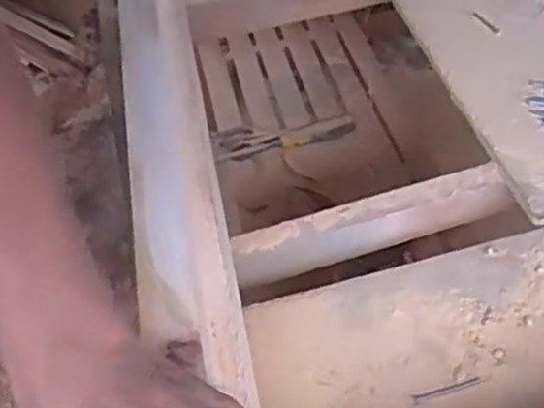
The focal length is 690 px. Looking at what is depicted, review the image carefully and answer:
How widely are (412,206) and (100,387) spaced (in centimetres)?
37.2

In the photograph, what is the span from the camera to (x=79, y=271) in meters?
0.337

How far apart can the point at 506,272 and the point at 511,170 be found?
0.128 m

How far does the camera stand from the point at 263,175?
1148 mm

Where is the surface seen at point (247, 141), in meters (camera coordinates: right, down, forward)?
(-0.037, -0.106, 1.231)

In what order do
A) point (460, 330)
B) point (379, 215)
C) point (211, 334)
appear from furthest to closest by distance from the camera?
point (379, 215) → point (460, 330) → point (211, 334)

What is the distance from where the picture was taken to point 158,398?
30.7cm

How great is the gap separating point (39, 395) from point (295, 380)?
0.210 metres

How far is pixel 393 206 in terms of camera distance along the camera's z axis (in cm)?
61.3

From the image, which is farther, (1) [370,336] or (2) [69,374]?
(1) [370,336]

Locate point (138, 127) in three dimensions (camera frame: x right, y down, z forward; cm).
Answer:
(-9.2, -5.3, 52.4)

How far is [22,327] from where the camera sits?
31.9 cm

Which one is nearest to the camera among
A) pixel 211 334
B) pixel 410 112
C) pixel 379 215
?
pixel 211 334

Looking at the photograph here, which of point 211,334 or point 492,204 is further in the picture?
point 492,204

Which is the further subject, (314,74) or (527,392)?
(314,74)

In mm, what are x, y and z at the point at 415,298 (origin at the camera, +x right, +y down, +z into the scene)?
(109, 72, 513)

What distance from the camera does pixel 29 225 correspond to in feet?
1.107

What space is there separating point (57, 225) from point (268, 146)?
87.2cm

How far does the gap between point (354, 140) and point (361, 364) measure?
0.737m

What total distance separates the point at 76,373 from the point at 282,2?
78.7cm

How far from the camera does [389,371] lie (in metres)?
0.472

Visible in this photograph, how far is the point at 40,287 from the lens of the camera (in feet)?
1.071

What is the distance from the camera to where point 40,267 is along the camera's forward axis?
1.083 feet
